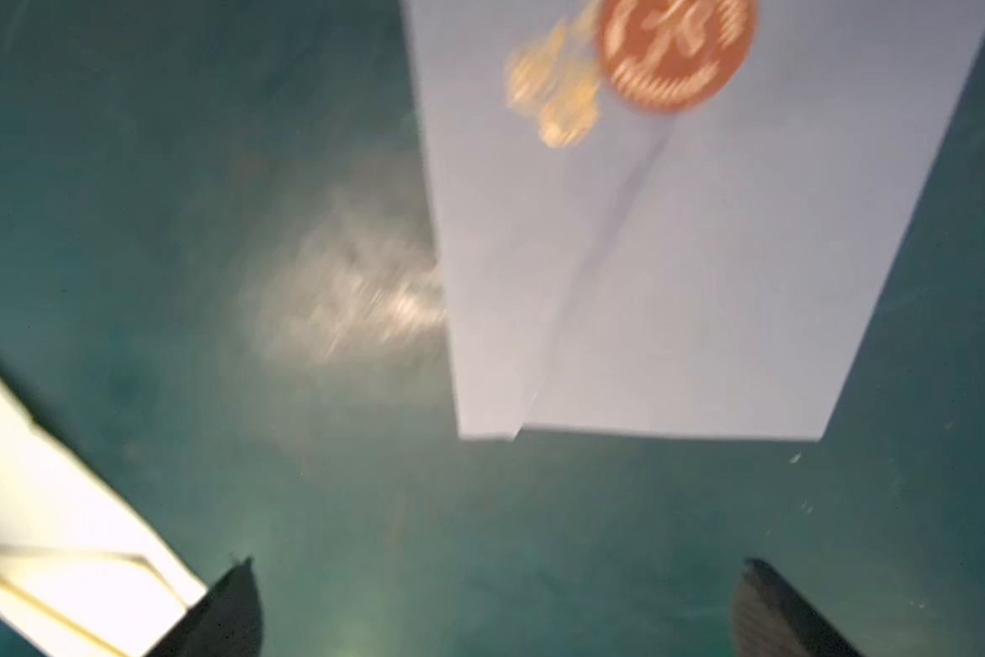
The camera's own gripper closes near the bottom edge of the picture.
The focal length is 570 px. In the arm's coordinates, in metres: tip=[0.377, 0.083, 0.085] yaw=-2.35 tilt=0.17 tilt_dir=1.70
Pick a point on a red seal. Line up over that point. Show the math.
Red seal: at (676, 25)
Spot straight below the gripper: (519, 315)
Error right in the image ≈ 0.029 m
Error up in the image ≈ 0.071 m
Image right, in the arm's axes = (cos(yaw), sin(yaw)) = (cos(-2.35), sin(-2.35)) = (-0.703, -0.711)
Image up, in the arm's axes = (-sin(yaw), cos(yaw)) = (0.711, -0.703)
Move = error right · image right + error up · image up = 0.029 · (-0.703, -0.711) + 0.071 · (0.711, -0.703) = (0.030, -0.071) m
Goal = tip + move = (0.377, 0.083) + (0.030, -0.071) = (0.407, 0.012) m
Distance to move = √(0.030² + (-0.071)²) = 0.077 m
Lined up to begin with (within 0.02 m)? 0.077 ≥ 0.02, so no
